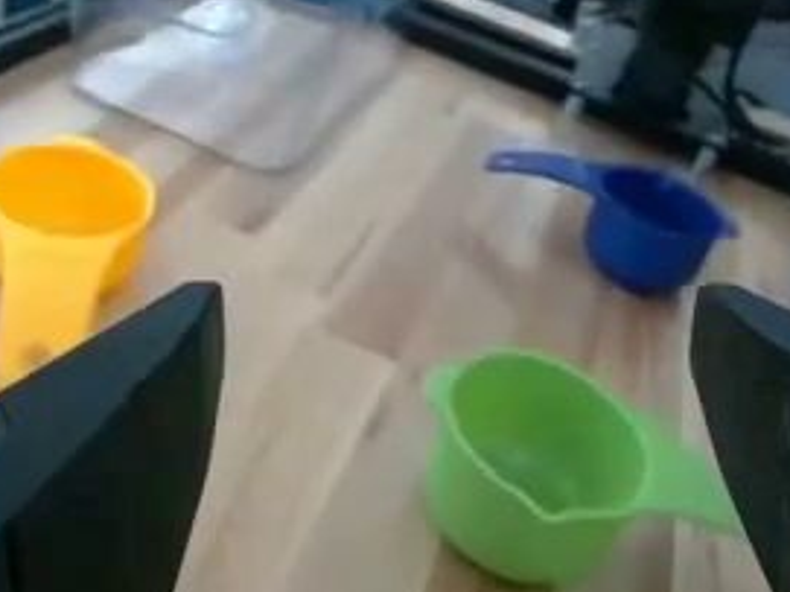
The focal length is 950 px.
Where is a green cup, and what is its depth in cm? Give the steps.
Position in the image: (558, 462)
Endpoints: (429, 499), (665, 425)
Size in the image = √((665 − 429)² + (499 − 425)²) = 247 px
Physical size ≈ 9.6 cm
Depth = focal length × physical size ÷ size in the image = 950 × 9.6 ÷ 247 = 36.9 cm
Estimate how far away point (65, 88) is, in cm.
54.4
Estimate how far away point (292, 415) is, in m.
0.377
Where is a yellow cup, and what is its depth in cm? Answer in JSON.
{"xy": [65, 196], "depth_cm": 42.2}
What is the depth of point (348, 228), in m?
0.508
